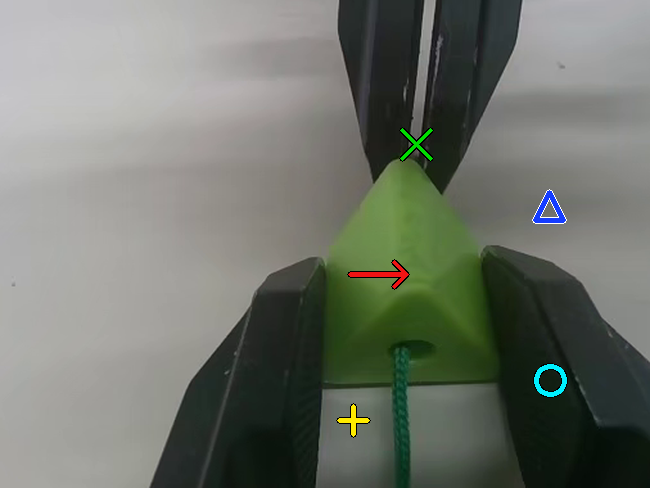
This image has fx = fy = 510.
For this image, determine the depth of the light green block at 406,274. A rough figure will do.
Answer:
8 cm
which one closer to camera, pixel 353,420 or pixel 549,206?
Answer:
pixel 353,420
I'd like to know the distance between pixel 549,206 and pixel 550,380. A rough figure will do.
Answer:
6 cm
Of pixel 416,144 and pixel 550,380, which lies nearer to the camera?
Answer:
pixel 550,380
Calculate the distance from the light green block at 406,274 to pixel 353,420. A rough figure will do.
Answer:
3 cm
